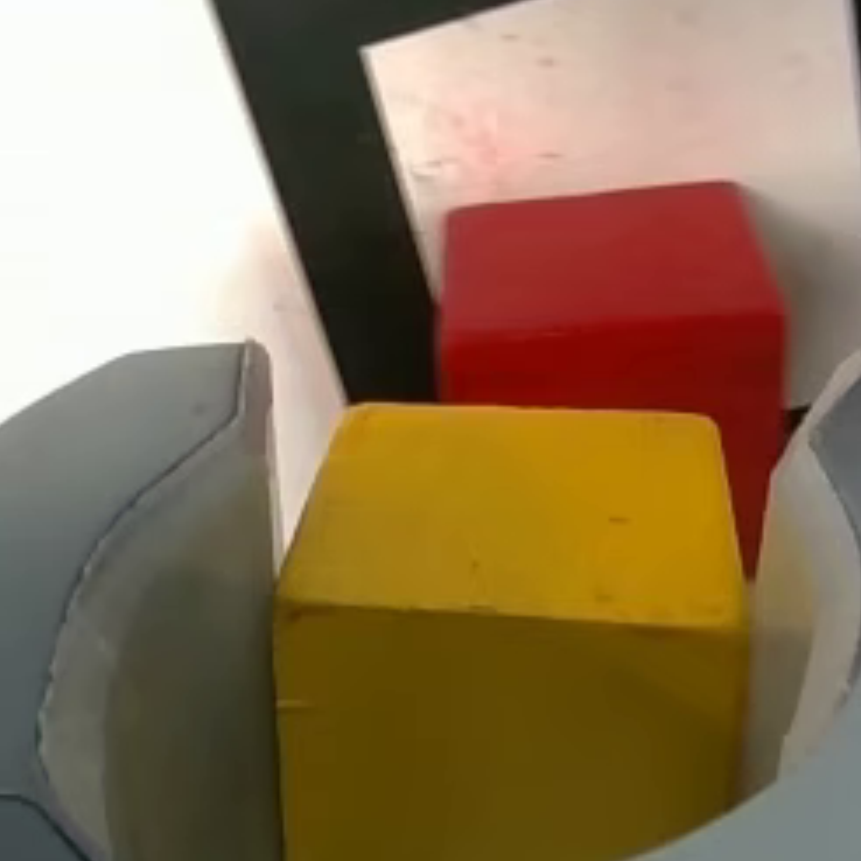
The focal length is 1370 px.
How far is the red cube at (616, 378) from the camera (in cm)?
15.8
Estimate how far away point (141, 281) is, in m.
0.207
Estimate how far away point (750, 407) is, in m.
0.158
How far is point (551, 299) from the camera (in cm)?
16.5
